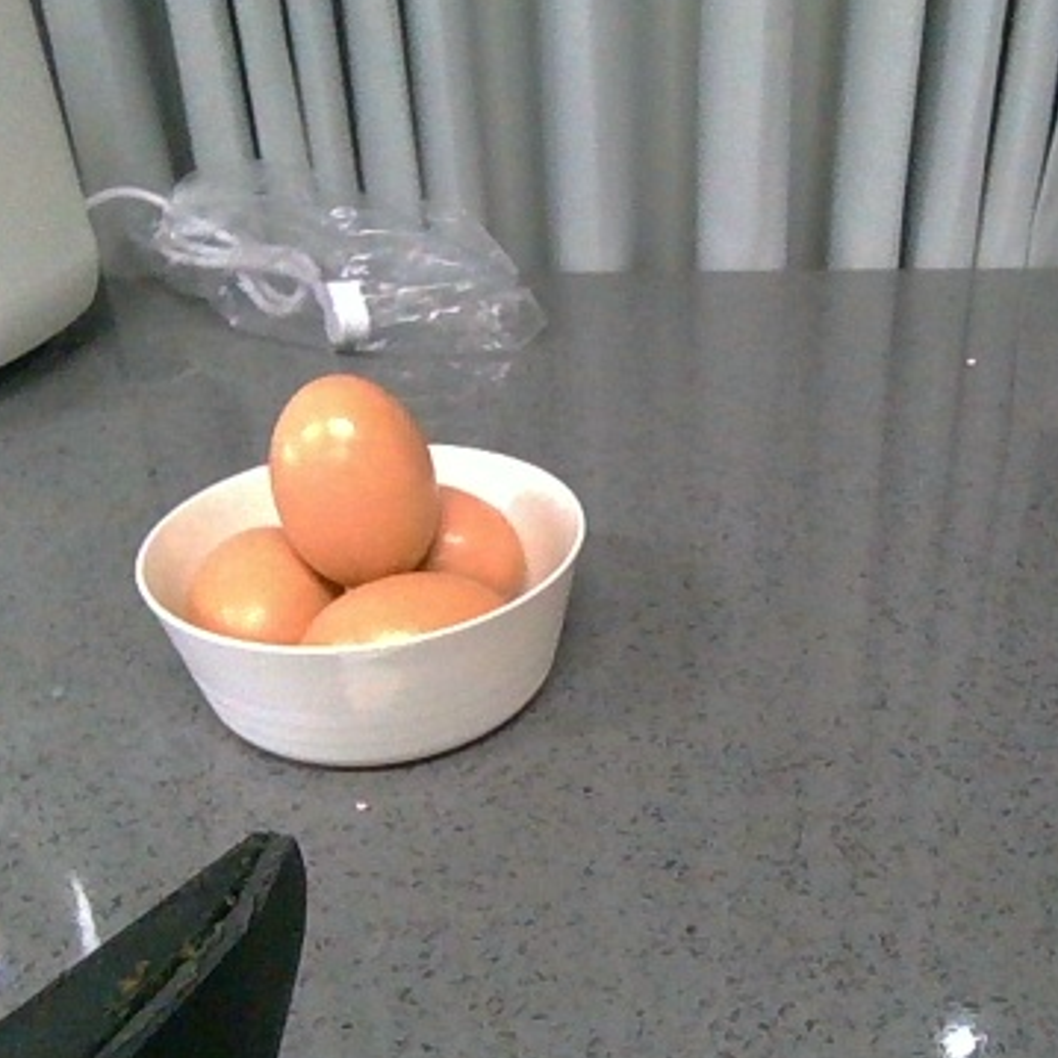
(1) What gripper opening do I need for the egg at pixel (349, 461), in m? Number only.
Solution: 0.041
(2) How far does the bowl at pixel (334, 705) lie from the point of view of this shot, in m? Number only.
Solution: 0.288
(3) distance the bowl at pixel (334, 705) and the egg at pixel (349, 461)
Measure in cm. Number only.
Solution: 6.3
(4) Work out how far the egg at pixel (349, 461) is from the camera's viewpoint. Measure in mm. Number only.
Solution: 301
